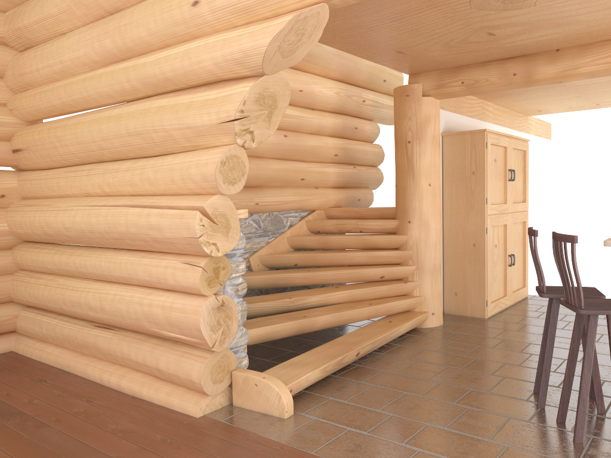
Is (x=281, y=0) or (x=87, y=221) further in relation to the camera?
(x=87, y=221)

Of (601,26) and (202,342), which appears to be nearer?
(202,342)

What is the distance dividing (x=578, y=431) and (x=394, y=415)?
46.8 inches

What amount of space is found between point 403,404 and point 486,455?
0.90m

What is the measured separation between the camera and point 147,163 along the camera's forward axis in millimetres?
4355

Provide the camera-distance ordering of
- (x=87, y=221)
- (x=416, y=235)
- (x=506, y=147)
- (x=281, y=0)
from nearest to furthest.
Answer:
(x=281, y=0), (x=87, y=221), (x=416, y=235), (x=506, y=147)

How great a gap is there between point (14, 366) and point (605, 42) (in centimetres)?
653

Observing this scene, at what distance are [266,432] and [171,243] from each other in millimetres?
1526

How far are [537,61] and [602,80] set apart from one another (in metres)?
2.09

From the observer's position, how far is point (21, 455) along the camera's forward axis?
3344mm

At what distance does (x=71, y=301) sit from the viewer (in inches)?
195

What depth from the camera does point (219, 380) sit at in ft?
13.1

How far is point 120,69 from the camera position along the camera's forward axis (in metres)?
4.35

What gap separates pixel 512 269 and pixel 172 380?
17.7ft

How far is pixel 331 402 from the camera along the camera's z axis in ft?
13.4

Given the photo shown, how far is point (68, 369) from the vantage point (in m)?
4.98

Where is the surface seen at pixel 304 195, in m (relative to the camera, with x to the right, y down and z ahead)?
(-0.01, -0.42, 6.67)

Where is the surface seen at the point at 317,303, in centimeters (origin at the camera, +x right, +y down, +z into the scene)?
(12, 79, 562)

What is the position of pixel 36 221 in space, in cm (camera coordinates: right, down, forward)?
(-262, -7, 515)

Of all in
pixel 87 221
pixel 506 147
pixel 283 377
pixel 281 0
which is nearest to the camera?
pixel 281 0

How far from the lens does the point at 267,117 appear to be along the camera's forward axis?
384cm

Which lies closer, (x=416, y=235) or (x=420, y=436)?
(x=420, y=436)

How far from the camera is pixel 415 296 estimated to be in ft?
20.7
